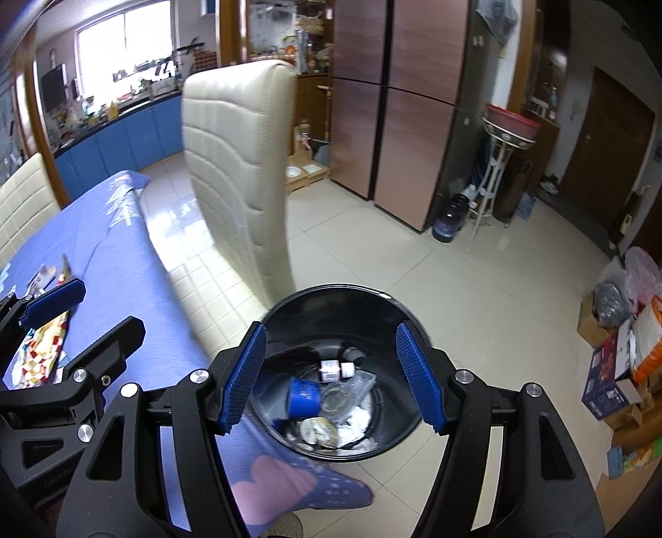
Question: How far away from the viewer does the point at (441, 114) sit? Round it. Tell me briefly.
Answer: The depth of the point at (441, 114) is 3 feet.

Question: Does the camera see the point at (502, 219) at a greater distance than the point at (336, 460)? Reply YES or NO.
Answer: YES

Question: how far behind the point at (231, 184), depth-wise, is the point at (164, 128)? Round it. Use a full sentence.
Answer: The point at (164, 128) is more remote from the camera than the point at (231, 184) by 6 feet.

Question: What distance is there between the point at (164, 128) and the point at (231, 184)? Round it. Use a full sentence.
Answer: The real-world distance between the point at (164, 128) and the point at (231, 184) is approximately 9 feet.

